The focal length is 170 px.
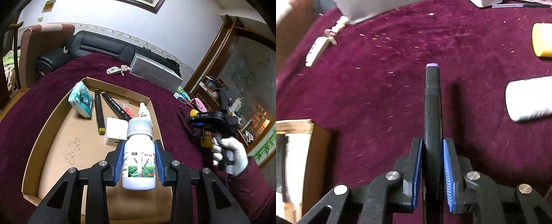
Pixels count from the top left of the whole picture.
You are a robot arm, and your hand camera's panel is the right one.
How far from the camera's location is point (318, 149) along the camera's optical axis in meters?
0.185

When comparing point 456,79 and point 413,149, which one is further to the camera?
point 456,79

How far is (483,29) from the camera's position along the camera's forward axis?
0.201 meters

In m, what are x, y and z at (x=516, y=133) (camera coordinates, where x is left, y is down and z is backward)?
(-0.091, 0.021, -0.133)

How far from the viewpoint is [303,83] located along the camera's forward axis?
1.042 ft

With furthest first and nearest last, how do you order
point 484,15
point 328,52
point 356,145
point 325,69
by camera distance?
point 328,52 → point 325,69 → point 484,15 → point 356,145

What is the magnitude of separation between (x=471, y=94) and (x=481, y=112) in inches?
0.91

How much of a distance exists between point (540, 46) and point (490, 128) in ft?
0.362

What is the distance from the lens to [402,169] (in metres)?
0.093

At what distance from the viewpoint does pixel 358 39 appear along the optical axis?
0.301 metres

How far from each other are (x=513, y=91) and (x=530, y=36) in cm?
12.0

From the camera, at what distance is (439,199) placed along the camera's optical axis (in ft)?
0.330

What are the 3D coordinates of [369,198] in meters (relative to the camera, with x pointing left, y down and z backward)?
(0.020, 0.038, -0.066)

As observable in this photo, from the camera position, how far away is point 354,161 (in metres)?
0.182

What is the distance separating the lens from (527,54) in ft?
0.527

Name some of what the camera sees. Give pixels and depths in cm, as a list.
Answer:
- yellow cap (548, 39): 12.4 cm
- maroon tablecloth (440, 36): 22.3 cm

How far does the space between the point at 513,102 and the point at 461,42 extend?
0.393ft

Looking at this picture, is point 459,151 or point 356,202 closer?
point 356,202
